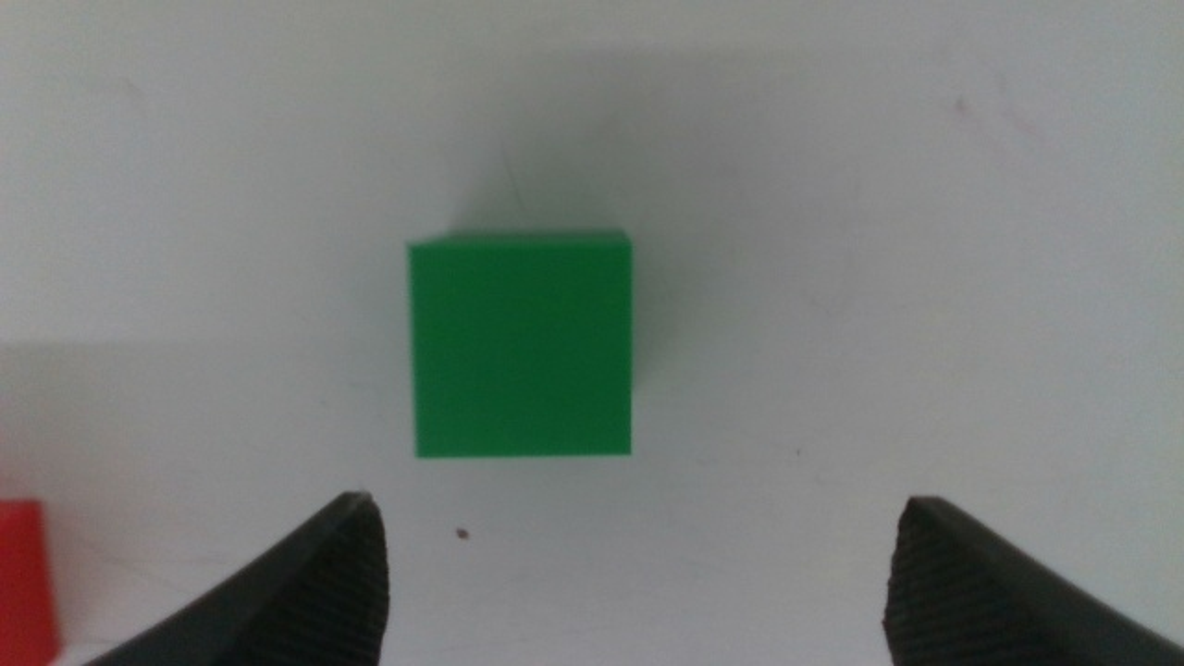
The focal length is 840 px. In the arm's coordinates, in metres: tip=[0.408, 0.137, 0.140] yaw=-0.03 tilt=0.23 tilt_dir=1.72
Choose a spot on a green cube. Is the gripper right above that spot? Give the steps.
Green cube: pixel (522, 346)
Spot straight below the gripper: (635, 416)
Error right in the picture ≈ -0.027 m
Error up in the picture ≈ 0.017 m
Picture right, in the arm's axes = (cos(yaw), sin(yaw)) = (cos(-0.03), sin(-0.03)) = (1.000, -0.030)
Picture up, in the arm's axes = (-sin(yaw), cos(yaw)) = (0.030, 1.000)
Move = error right × picture right + error up × picture up = -0.027 × (1.000, -0.030) + 0.017 × (0.030, 1.000) = (-0.026, 0.018) m
Goal = tip + move = (0.408, 0.137) + (-0.026, 0.018) = (0.382, 0.155) m
Distance to move = √((-0.026)² + 0.018²) = 0.032 m
Lined up (within 0.02 m)? 0.032 ≥ 0.02, so no
